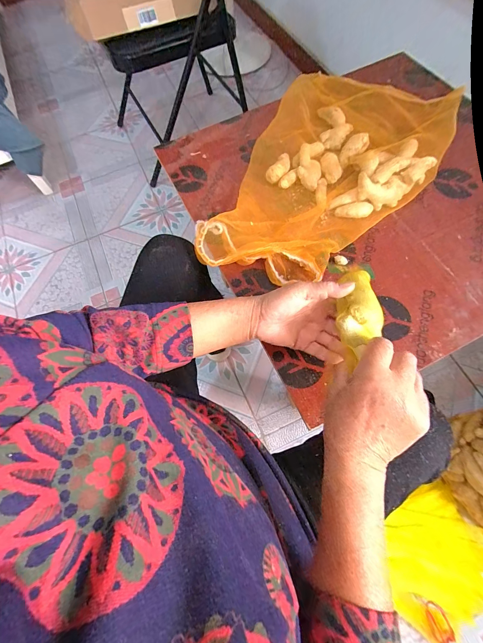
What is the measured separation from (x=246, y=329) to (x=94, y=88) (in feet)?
6.503

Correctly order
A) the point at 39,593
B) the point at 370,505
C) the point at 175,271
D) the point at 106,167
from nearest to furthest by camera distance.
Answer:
the point at 39,593 → the point at 370,505 → the point at 175,271 → the point at 106,167

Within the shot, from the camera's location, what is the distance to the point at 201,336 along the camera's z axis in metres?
0.347

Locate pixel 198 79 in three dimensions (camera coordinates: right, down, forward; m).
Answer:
(-0.217, -1.215, 1.446)

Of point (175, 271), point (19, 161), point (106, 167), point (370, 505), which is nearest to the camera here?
point (370, 505)

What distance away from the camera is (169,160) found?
1.912ft

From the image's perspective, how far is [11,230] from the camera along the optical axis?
1.162m

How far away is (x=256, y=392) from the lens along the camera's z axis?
87.3cm

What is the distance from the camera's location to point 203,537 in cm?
17.0

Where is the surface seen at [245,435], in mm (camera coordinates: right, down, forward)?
(5, 155, 393)

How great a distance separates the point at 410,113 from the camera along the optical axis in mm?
602

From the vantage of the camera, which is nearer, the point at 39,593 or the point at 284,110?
the point at 39,593

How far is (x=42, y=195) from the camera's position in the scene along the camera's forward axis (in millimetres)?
1228

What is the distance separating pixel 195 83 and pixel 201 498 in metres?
1.857

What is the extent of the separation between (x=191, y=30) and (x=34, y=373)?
4.003 ft

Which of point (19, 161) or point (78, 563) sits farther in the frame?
point (19, 161)

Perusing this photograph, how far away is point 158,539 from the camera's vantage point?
0.539 ft

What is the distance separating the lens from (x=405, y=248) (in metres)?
0.480

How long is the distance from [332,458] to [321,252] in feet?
1.009

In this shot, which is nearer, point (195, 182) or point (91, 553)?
point (91, 553)

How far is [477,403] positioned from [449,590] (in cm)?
46.9

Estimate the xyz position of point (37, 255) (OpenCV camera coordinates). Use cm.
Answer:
(-77.1, -25.0, 108.9)

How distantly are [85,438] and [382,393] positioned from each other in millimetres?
229
